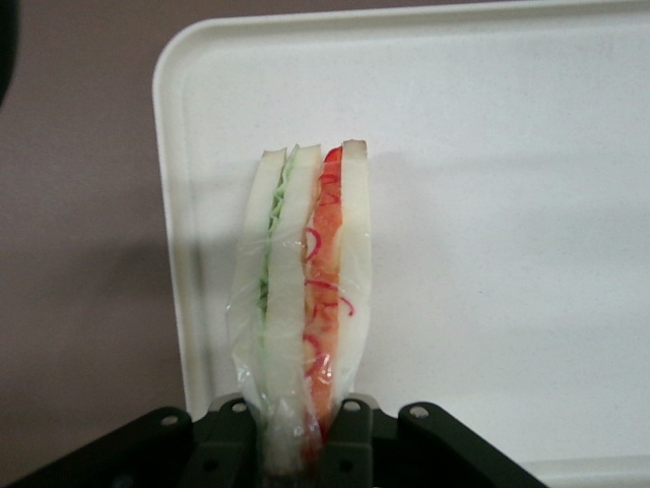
Tell me how far into the scene the point at (195, 454) sits, measured from the camera. Answer in a sentence. The camera sees the point at (195, 454) at a depth of 0.09 m.
What's the z-distance of the point at (234, 294) from the camera? Answer in a sentence. The point at (234, 294) lies at roughly 0.14 m from the camera.
From where this photo was taken, how far away is the point at (315, 86)? Answer in a sentence. The point at (315, 86) lies at roughly 0.20 m from the camera.
Now determine: the point at (491, 117) or the point at (343, 345), which is farther from the camera? Answer in a sentence. Looking at the point at (491, 117) and the point at (343, 345), the one further back is the point at (491, 117).
Looking at this photo, what's the depth of the point at (277, 63)? Answer in a sentence. Along the camera's viewing axis, the point at (277, 63) is 0.20 m out.
How much is the distance from the point at (315, 86) to the point at (255, 73)? Answer in a sentence. Measured point to point, the point at (315, 86) and the point at (255, 73) are 0.03 m apart.
Say the depth of the point at (255, 73). Answer in a sentence. Relative to the camera, the point at (255, 73) sits at a depth of 0.20 m.
